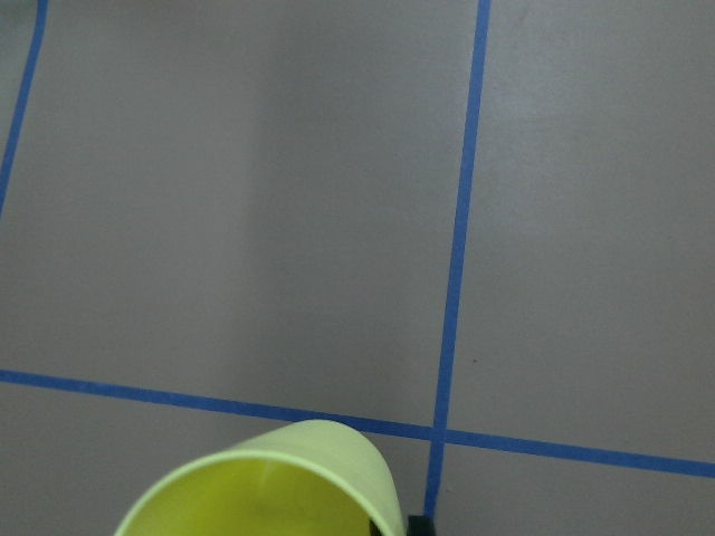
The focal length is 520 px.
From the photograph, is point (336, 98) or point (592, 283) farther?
point (336, 98)

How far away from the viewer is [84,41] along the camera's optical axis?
1.517ft

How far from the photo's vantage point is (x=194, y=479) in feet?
0.436

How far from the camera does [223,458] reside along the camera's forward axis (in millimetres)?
126

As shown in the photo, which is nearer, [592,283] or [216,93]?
[592,283]

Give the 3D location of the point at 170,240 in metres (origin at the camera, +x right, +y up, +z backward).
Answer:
(-0.154, 0.021, -0.425)

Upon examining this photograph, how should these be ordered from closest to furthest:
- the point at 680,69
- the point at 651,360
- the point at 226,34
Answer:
the point at 651,360 < the point at 680,69 < the point at 226,34

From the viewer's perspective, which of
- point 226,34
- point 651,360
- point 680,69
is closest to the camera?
point 651,360

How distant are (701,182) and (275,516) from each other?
38.9 cm

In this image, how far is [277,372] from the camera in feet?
1.309

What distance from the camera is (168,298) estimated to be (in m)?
0.417

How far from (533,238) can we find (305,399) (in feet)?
0.703

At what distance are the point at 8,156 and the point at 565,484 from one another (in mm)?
527

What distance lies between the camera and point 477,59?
42.4 centimetres

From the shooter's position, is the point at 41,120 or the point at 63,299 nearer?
the point at 63,299

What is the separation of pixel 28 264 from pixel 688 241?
0.528 meters

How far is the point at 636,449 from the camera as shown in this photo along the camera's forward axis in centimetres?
36.6

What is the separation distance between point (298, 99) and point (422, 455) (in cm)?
30.1

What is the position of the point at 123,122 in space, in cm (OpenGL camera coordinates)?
(-20.3, 12.5, -44.6)

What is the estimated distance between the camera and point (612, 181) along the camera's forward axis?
0.398m

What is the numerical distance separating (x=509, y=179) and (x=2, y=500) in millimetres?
472

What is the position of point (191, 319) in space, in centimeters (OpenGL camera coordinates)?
(-13.3, -4.3, -41.2)

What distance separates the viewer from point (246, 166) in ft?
1.406
